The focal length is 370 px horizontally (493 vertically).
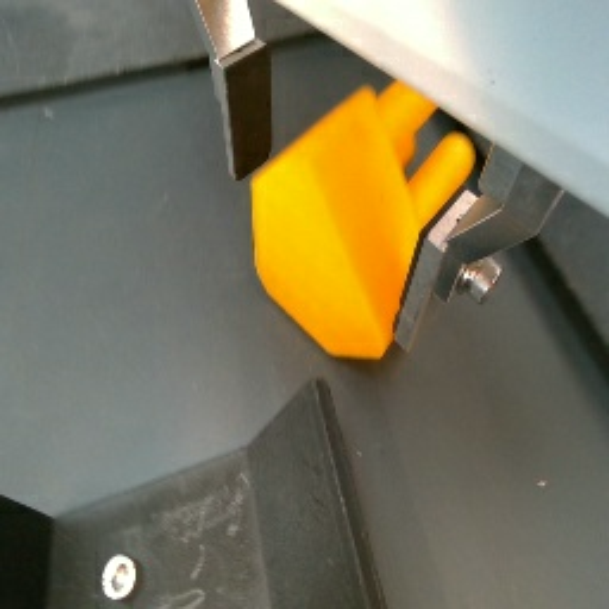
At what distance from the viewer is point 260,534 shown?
0.127 meters

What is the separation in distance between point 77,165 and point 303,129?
135 mm

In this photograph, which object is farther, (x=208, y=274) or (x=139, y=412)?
(x=208, y=274)

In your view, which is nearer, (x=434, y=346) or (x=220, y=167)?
(x=434, y=346)

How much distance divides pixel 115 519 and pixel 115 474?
16 millimetres

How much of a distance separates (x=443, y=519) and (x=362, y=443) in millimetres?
35

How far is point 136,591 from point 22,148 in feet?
0.693

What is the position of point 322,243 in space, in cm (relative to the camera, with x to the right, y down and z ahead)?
(0.8, -1.6, 12.6)

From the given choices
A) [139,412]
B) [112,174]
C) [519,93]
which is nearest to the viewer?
[519,93]

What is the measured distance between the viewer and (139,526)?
0.420 ft

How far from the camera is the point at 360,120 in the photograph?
0.128m

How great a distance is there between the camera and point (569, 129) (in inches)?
2.29

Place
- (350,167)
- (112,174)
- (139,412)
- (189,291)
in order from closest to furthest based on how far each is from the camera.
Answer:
1. (350,167)
2. (139,412)
3. (189,291)
4. (112,174)

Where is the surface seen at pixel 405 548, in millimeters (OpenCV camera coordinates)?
(38, 64, 130)

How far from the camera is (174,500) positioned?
13.2 cm

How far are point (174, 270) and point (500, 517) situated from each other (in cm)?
15.9

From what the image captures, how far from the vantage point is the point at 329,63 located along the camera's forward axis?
0.256 meters

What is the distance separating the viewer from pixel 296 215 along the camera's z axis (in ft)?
0.423

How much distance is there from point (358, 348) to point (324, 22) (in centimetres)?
8.5

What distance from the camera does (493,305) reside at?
0.563 feet

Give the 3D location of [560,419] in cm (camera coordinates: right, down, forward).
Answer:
(10.6, 3.4, 14.8)

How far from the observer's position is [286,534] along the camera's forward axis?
11.7cm
